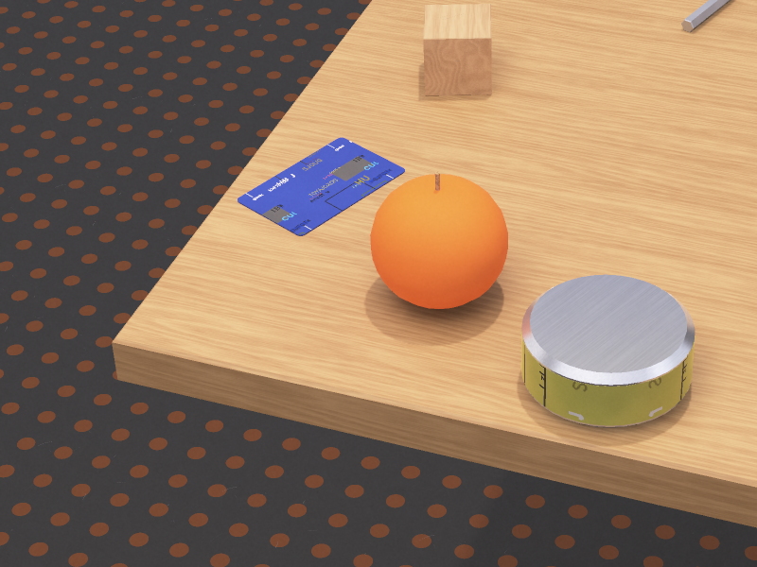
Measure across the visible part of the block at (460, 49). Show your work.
Physical size ≈ 4.0 cm
Edge pixels: (424, 49), (490, 49)
Size in the image = 490 - 424 = 66 px
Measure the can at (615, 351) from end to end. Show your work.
Physical size ≈ 8.3 cm
Edge pixels: (521, 351), (693, 351)
Size in the image = 693 - 521 = 172 px
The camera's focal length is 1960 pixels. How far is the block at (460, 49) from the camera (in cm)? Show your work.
Depth = focal length × physical size / size in the image = 1960 × 4.0 / 66 = 118.8 cm
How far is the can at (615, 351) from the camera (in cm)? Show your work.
Depth = focal length × physical size / size in the image = 1960 × 8.3 / 172 = 94.6 cm
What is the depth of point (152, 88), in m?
3.005
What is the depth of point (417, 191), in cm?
100.8
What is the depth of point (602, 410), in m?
0.945
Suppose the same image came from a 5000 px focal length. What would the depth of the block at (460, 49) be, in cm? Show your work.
Depth = focal length × physical size / size in the image = 5000 × 4.0 / 66 = 303.0 cm
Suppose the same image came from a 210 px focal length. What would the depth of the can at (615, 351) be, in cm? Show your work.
Depth = focal length × physical size / size in the image = 210 × 8.3 / 172 = 10.1 cm
